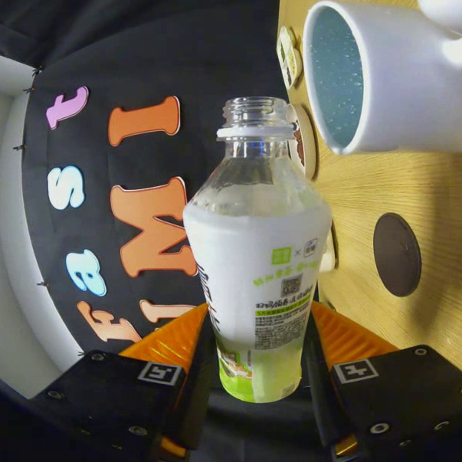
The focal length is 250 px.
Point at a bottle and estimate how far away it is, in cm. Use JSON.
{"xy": [257, 212], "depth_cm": 7.9}
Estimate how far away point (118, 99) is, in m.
0.792
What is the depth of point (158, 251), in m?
0.771
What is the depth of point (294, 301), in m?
0.090
